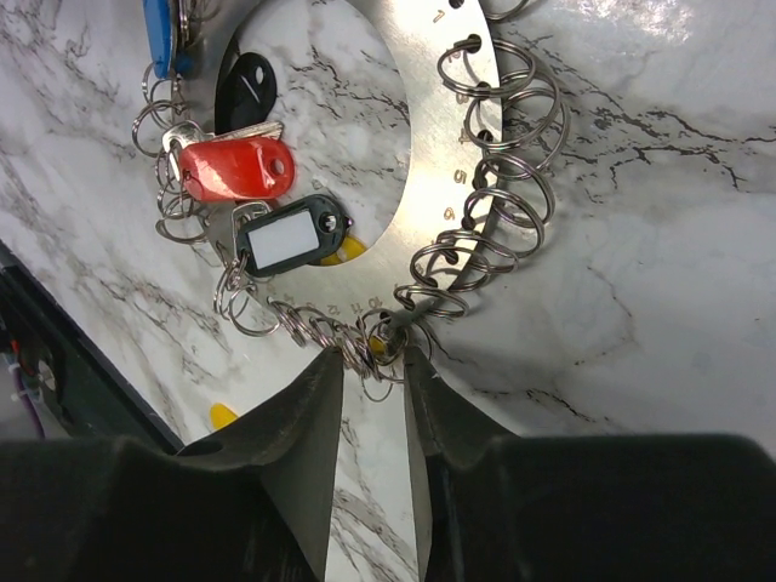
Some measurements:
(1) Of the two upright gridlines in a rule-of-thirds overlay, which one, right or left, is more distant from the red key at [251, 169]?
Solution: Right.
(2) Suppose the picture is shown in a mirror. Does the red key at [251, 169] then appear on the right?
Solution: Yes.
